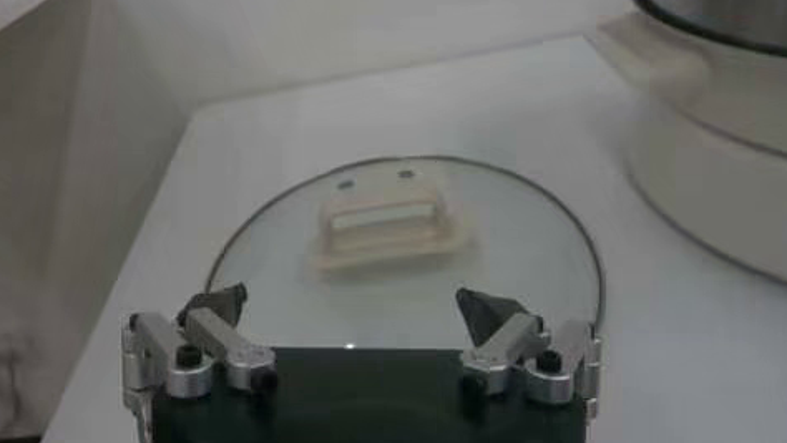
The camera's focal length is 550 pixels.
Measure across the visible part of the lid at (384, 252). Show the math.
Actual size ≈ 28.0 cm
Endpoints: (223, 252), (595, 252)
Apparent size = 595 - 223 = 372 px
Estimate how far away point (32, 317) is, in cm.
94.6
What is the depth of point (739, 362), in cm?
29.1
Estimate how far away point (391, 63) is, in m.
0.69
